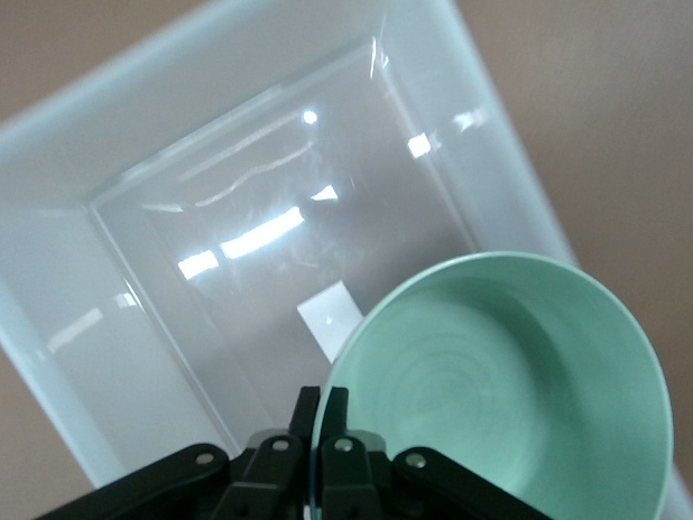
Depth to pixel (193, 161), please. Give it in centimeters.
The depth is 28.2 cm.
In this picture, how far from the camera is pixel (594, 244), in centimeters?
Roughly 28.3 cm from the viewpoint.
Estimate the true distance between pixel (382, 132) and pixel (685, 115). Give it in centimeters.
Approximately 19.2 cm.
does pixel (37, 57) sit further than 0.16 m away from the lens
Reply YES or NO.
YES.
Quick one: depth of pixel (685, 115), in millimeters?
It's about 272 mm away.
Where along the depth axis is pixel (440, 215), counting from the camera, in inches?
Roughly 11.2 in from the viewpoint.
